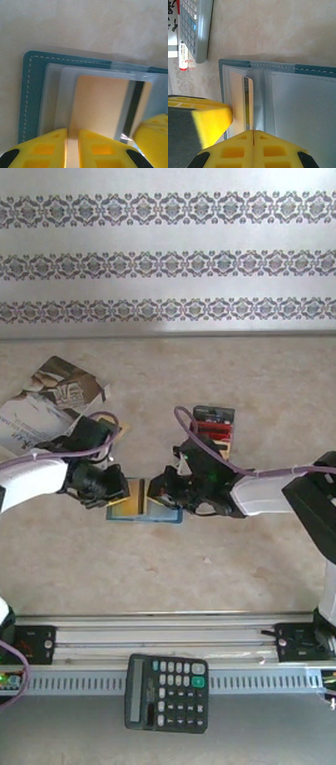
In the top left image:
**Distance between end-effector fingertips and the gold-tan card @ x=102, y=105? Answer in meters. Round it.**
0.03 meters

